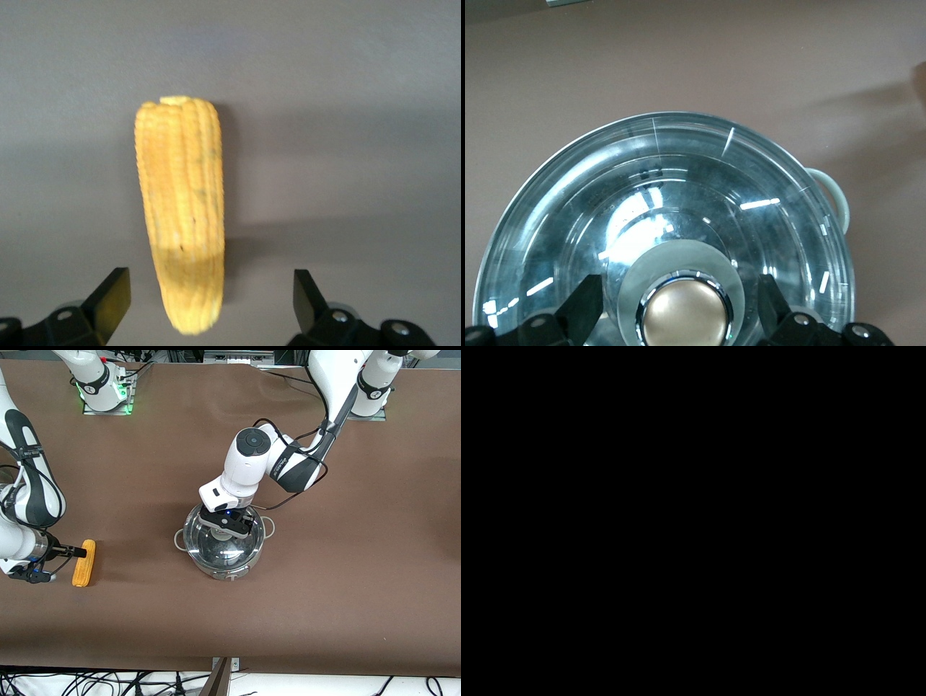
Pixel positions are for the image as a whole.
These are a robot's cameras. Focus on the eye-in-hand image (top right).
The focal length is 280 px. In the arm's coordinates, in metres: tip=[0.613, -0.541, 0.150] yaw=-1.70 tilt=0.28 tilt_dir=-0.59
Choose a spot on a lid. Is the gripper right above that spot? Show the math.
Lid: pixel (681, 187)
Spot straight below the gripper: (680, 281)
Offset right in the image ≈ 0.003 m
Offset up in the image ≈ 0.059 m
Image right, in the arm's axes = (cos(yaw), sin(yaw)) = (cos(-1.70), sin(-1.70)) = (-0.129, -0.992)
Image up, in the arm's axes = (-sin(yaw), cos(yaw)) = (0.992, -0.129)
Move = offset right × image right + offset up × image up = 0.003 × (-0.129, -0.992) + 0.059 × (0.992, -0.129) = (0.058, -0.011) m
Goal = tip + move = (0.613, -0.541) + (0.058, -0.011) = (0.671, -0.552) m
Length of the move = √(0.058² + (-0.011)²) = 0.059 m
Lined up (within 0.02 m)? 0.059 ≥ 0.02, so no
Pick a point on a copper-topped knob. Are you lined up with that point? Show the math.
Copper-topped knob: pixel (682, 315)
Spot straight below the gripper: (680, 281)
Offset right in the image ≈ 0.000 m
Offset up in the image ≈ -0.012 m
Image right, in the arm's axes = (cos(yaw), sin(yaw)) = (cos(-1.70), sin(-1.70)) = (-0.129, -0.992)
Image up, in the arm's axes = (-sin(yaw), cos(yaw)) = (0.992, -0.129)
Move = offset right × image right + offset up × image up = 0.000 × (-0.129, -0.992) + (-0.012) × (0.992, -0.129) = (-0.012, 0.002) m
Goal = tip + move = (0.613, -0.541) + (-0.012, 0.002) = (0.601, -0.539) m
Length of the move = √((-0.012)² + 0.002²) = 0.012 m
Lined up (within 0.02 m)? 0.012 < 0.02, so yes
